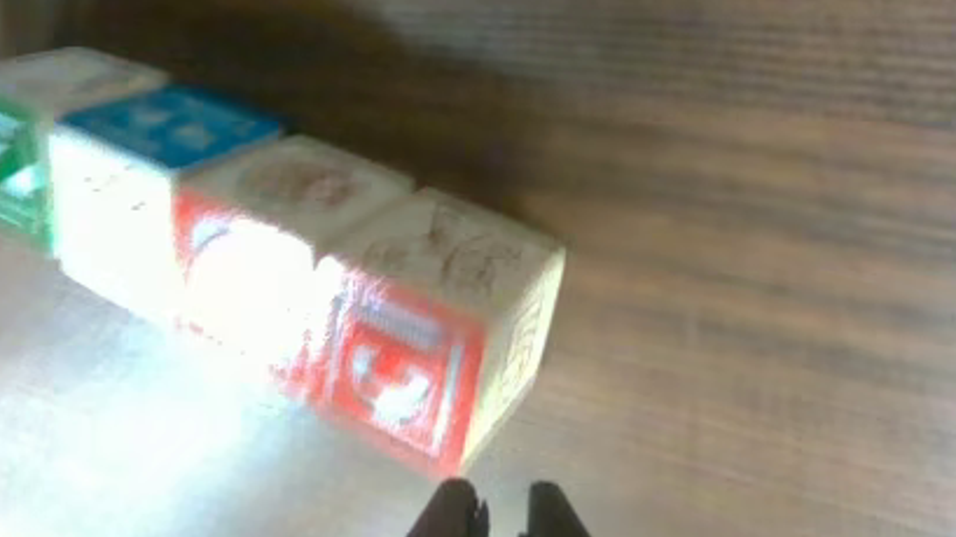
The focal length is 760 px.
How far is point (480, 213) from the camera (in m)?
0.134
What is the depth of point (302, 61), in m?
0.142
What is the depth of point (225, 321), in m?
0.130
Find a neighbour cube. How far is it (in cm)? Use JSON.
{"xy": [5, 99], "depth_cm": 14.0}
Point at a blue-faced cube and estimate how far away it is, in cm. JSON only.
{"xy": [136, 141], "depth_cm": 13.3}
